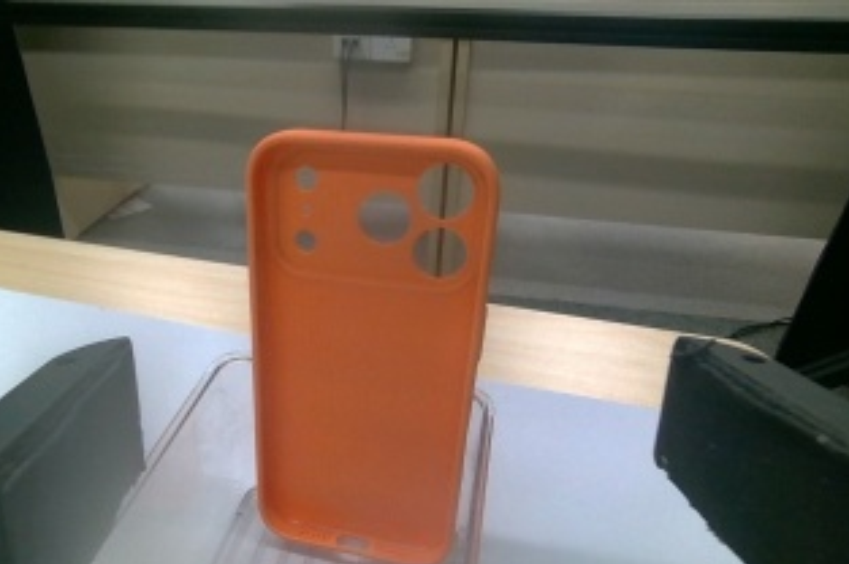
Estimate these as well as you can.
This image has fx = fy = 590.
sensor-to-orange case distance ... 0.194 metres.
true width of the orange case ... 0.075 metres.
